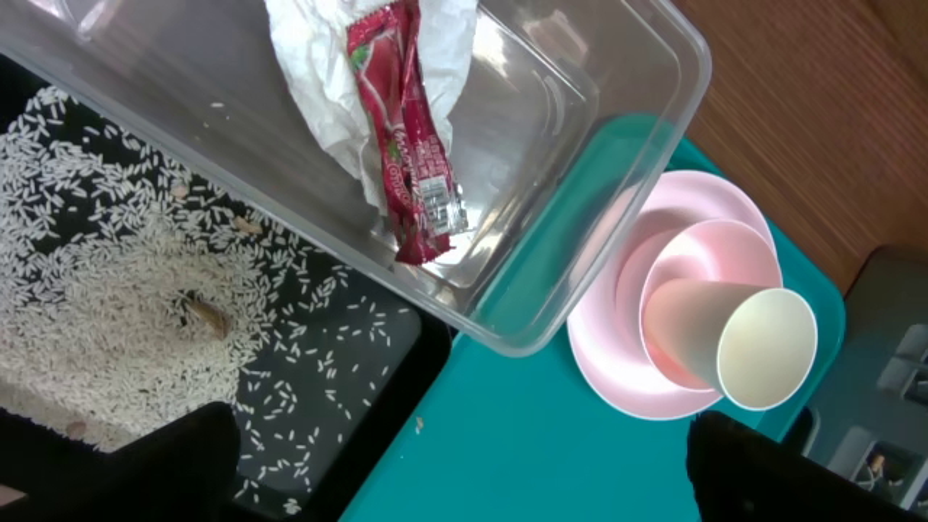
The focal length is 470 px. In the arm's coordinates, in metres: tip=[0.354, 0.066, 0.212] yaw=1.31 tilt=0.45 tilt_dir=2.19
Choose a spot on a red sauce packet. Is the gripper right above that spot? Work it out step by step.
Red sauce packet: at (387, 22)
Where the gripper would land: (367, 276)
Error right in the image: about 0.008 m
Error up in the image: about 0.139 m
Image right, in the arm's axes = (cos(yaw), sin(yaw)) = (cos(1.31), sin(1.31)) = (0.258, 0.966)
Image up, in the arm's axes = (-sin(yaw), cos(yaw)) = (-0.966, 0.258)
Move = error right * image right + error up * image up = 0.008 * (0.258, 0.966) + 0.139 * (-0.966, 0.258) = (-0.132, 0.044) m
Target = tip + move = (0.354, 0.066) + (-0.132, 0.044) = (0.222, 0.110) m
Length of the move = sqrt((-0.132)^2 + 0.044^2) = 0.139 m
Lined up (within 0.02 m)? 0.139 >= 0.02, so no
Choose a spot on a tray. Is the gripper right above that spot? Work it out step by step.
Tray: at (527, 451)
Where the gripper would land: (367, 276)
Error right in the image: about 0.114 m
Error up in the image: about -0.135 m
Image right, in the arm's axes = (cos(yaw), sin(yaw)) = (cos(1.31), sin(1.31)) = (0.258, 0.966)
Image up, in the arm's axes = (-sin(yaw), cos(yaw)) = (-0.966, 0.258)
Move = error right * image right + error up * image up = 0.114 * (0.258, 0.966) + (-0.135) * (-0.966, 0.258) = (0.160, 0.075) m
Target = tip + move = (0.354, 0.066) + (0.160, 0.075) = (0.514, 0.141) m
Length of the move = sqrt(0.160^2 + 0.075^2) = 0.177 m
Lined up (within 0.02 m)? 0.177 >= 0.02, so no
